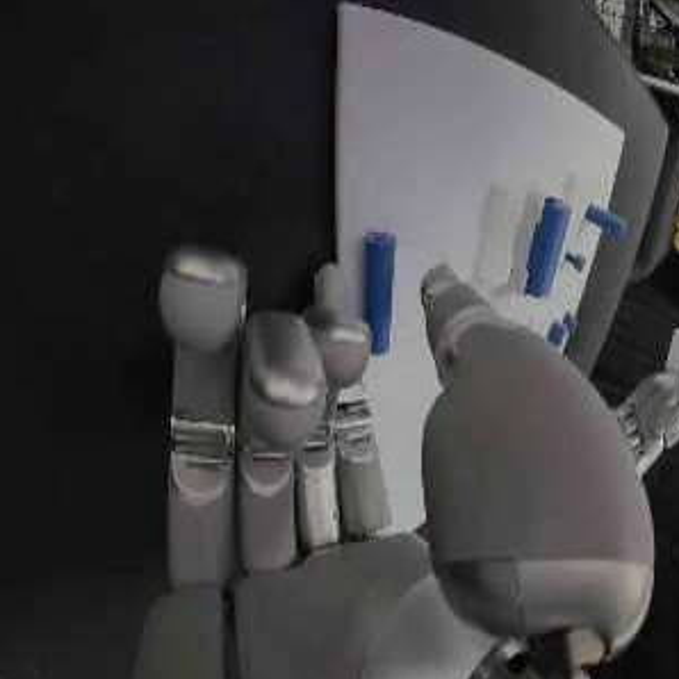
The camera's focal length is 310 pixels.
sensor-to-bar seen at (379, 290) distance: 5.5 inches
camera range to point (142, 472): 5.4 inches
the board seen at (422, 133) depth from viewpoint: 5.2 inches
